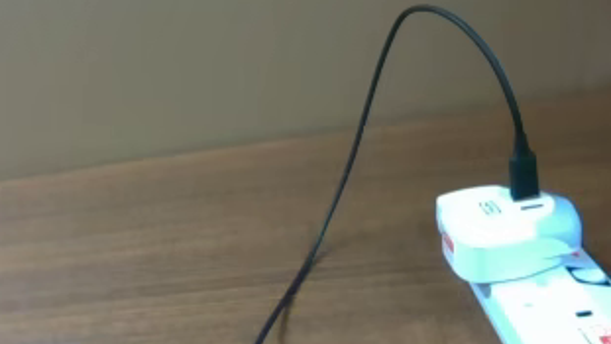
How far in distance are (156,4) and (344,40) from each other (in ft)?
0.582

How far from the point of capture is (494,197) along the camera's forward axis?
1.229 feet

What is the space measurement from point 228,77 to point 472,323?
1.117 feet

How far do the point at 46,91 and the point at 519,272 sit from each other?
0.464m

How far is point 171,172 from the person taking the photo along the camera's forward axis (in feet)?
1.971

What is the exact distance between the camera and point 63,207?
564 millimetres

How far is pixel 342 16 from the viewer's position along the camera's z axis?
1.935ft

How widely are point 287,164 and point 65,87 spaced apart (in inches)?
9.13

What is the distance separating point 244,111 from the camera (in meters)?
0.625

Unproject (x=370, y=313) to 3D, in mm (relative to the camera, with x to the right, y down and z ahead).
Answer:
(37, 84, 388)

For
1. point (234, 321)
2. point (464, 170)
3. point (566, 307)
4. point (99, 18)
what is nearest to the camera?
point (566, 307)

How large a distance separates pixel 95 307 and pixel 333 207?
0.190 meters

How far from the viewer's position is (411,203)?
0.492m

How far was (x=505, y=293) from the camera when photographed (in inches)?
13.88

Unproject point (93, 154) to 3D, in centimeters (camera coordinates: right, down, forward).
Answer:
(-21.9, -1.8, 63.6)

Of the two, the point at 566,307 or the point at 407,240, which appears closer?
the point at 566,307

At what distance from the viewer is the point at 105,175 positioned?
612 millimetres

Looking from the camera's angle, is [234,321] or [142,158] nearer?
[234,321]

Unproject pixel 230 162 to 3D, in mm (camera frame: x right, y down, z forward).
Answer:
(-72, -9, 600)

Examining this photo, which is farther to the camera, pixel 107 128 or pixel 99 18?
pixel 107 128

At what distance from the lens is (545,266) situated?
358 millimetres

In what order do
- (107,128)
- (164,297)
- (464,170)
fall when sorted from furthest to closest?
(107,128)
(464,170)
(164,297)

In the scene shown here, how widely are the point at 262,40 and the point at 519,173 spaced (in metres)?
0.306
